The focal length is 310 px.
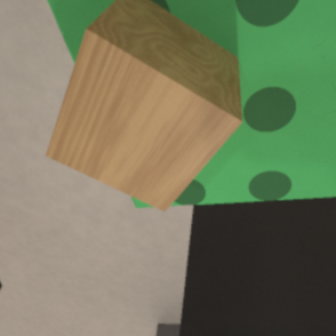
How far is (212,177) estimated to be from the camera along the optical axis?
0.19 m

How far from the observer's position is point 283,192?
19.1 centimetres

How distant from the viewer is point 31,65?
0.96 m

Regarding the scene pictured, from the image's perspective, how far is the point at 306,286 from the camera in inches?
14.10

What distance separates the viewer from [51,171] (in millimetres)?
1239

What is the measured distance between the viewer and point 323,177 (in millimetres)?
180

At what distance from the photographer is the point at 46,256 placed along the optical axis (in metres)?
1.67

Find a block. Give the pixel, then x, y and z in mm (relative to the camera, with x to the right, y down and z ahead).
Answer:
(147, 102), at (-7, -21, 103)
